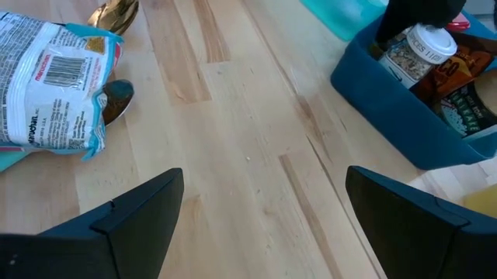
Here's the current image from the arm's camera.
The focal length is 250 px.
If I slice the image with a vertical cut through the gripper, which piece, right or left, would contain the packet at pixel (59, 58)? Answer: left
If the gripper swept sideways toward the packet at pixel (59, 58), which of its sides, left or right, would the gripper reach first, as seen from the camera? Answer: right
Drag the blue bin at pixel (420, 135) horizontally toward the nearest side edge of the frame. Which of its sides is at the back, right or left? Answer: left
